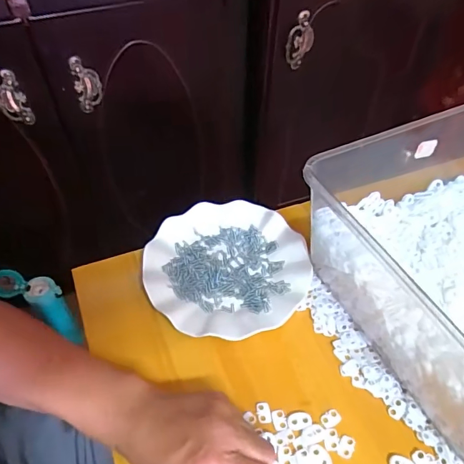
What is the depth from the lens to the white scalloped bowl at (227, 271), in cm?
47.3
